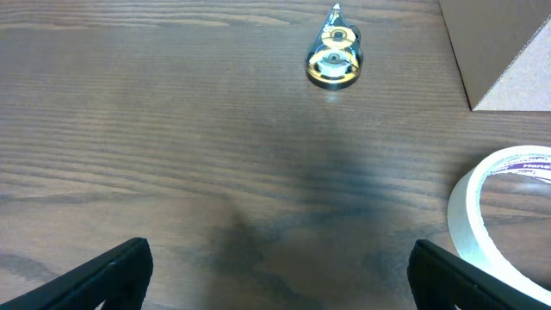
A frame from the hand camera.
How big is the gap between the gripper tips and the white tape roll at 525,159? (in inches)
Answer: About 6.7 in
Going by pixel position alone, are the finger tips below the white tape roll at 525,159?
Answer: Yes
